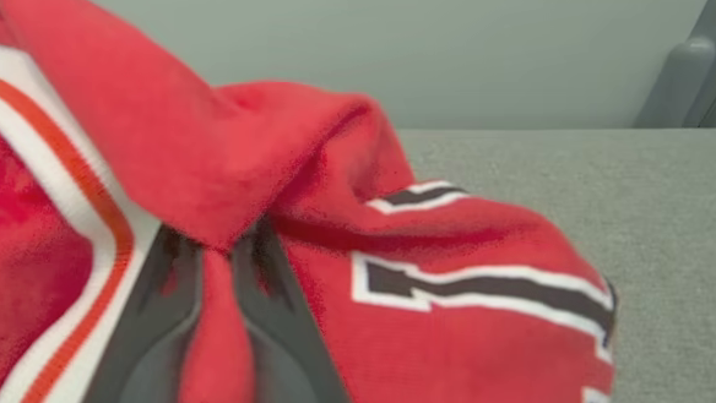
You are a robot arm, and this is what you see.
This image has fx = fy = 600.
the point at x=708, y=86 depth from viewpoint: 66 cm.
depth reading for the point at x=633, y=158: 38 cm.
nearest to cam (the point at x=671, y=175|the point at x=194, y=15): The point at x=671, y=175.
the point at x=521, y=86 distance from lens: 66 cm.
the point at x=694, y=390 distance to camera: 28 cm.
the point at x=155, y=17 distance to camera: 57 cm.
